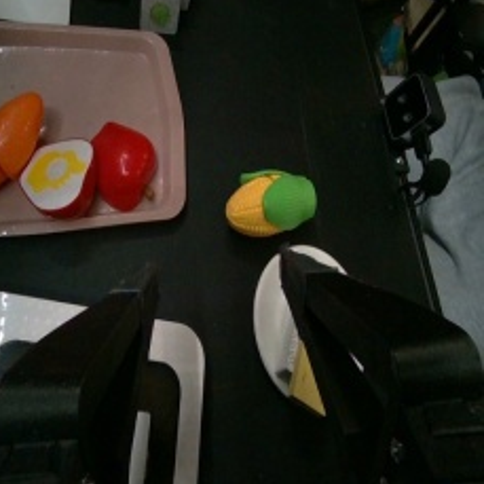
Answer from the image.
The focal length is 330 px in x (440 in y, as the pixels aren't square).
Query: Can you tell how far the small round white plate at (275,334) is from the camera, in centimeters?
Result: 28.1 cm.
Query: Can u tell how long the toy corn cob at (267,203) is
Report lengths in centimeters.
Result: 7.9 cm.
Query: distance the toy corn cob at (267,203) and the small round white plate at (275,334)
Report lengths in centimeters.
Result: 8.4 cm.
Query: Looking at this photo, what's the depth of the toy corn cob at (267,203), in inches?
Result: 10.8 in.
